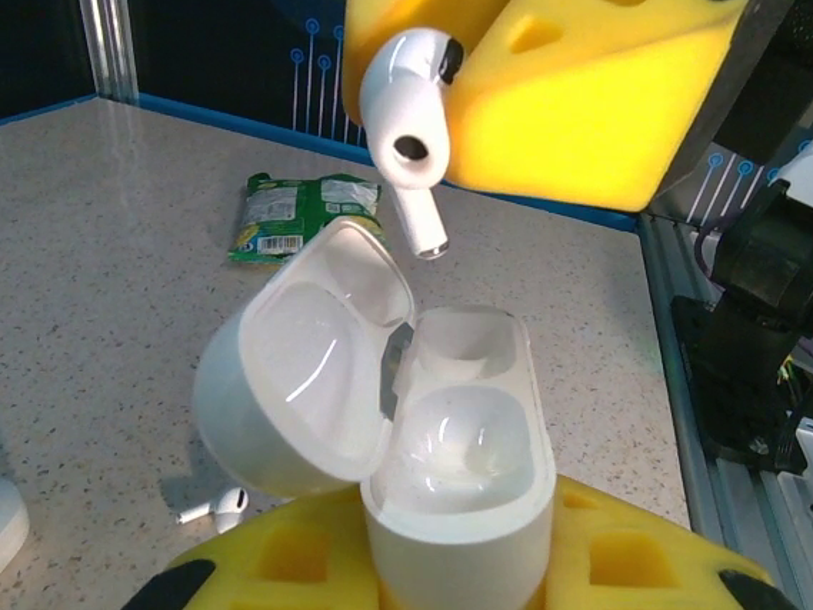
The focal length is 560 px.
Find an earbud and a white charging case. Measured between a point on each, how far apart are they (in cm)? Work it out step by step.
Earbud: pixel (410, 72), depth: about 6.6 cm
White charging case: pixel (306, 375), depth: about 6.5 cm
Gap in the image plane: about 3.8 cm
Depth gap = 6.6 - 6.5 = 0.1 cm
Distance = sqrt(gap in the image plane^2 + depth gap^2) = sqrt(3.8^2 + 0.1^2) = 3.8 cm
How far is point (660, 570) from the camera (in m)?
0.06
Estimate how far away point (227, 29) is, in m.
0.70
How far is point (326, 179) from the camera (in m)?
0.55
